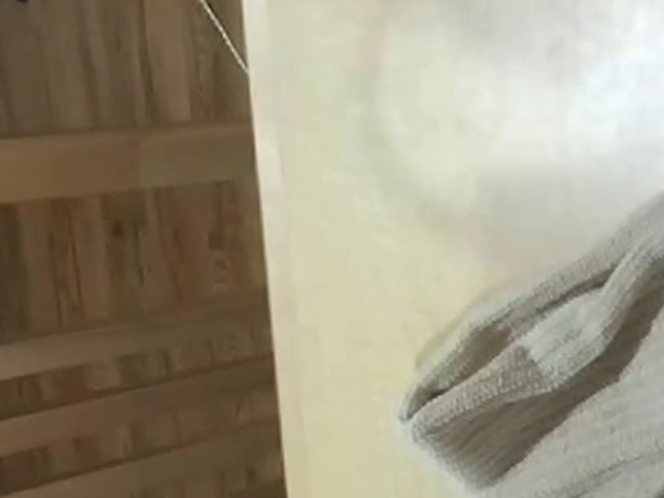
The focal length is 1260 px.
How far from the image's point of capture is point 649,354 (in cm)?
43.7

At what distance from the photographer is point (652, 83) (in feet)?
1.46

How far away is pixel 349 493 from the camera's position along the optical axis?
23.68 inches

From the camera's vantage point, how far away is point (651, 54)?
44.3 cm

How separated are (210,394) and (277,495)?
96 mm

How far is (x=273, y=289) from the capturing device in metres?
0.61

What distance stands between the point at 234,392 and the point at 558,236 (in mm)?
402

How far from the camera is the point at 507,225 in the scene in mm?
504

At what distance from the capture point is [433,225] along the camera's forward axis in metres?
0.53

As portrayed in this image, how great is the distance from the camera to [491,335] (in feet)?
1.55

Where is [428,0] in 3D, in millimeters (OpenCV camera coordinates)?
(40, -100, 516)

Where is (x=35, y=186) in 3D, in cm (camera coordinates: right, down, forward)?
(-15.3, -3.2, 71.7)

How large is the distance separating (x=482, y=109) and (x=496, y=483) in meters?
0.15

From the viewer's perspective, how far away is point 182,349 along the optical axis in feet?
2.78

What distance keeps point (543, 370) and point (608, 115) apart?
0.319 ft

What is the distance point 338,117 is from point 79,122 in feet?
5.46

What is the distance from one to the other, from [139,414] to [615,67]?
0.45 metres

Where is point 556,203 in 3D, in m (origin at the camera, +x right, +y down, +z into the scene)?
(0.087, -0.018, 0.484)
